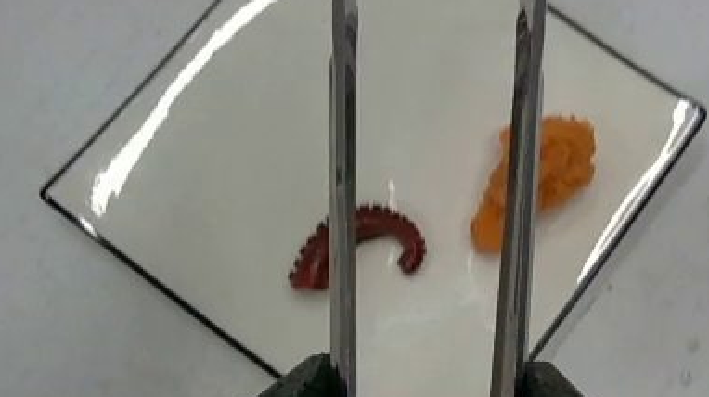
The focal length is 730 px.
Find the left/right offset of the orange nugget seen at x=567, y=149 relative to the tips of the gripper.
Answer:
right 0.051 metres
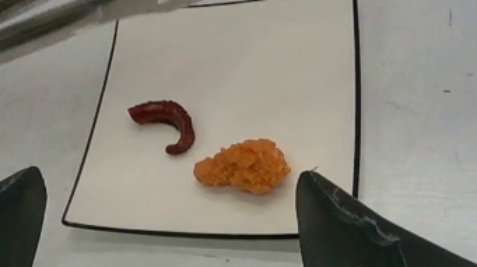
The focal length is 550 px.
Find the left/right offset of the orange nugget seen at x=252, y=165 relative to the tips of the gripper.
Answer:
right 0.046 metres
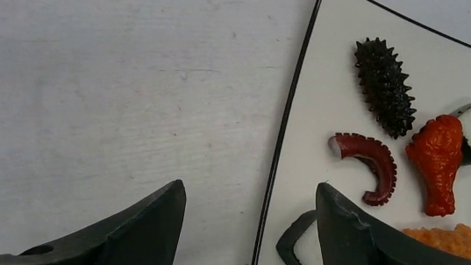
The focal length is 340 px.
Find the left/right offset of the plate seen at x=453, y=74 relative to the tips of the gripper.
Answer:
right 0.160 metres
